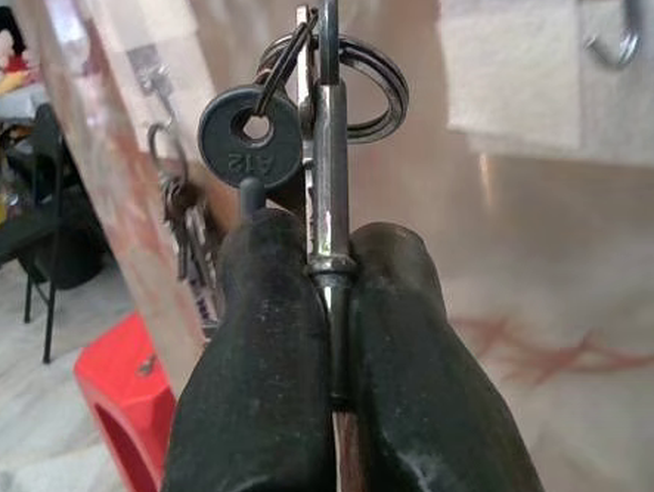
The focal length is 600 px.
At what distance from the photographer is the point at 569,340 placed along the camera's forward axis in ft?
0.60

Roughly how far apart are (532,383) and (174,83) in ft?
0.70

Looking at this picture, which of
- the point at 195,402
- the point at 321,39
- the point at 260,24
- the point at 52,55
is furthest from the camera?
the point at 52,55

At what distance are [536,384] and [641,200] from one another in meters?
0.08

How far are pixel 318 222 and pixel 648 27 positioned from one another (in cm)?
8.7

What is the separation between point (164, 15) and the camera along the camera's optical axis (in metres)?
0.27

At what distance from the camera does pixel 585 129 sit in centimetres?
14.7

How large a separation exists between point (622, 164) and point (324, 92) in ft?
0.28

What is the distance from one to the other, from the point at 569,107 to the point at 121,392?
2.700 ft

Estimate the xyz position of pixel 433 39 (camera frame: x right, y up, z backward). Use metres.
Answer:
(0.029, 0.058, -0.167)

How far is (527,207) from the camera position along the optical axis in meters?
0.17

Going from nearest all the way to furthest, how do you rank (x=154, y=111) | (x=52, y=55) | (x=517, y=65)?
(x=517, y=65)
(x=154, y=111)
(x=52, y=55)

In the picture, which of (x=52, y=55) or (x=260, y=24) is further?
(x=52, y=55)

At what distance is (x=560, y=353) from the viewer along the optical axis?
190mm

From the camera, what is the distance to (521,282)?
187 mm

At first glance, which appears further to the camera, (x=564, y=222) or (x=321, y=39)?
(x=564, y=222)

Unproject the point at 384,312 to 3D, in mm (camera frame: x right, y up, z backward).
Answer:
(7, -8, -74)

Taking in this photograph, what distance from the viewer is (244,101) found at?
0.354ft

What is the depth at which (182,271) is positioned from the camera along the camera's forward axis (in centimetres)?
32.5

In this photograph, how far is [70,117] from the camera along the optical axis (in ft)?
1.48

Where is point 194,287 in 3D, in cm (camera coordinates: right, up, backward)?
(-7.4, -2.3, -32.6)

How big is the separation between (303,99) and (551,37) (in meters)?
0.07

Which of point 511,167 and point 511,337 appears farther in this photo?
point 511,337
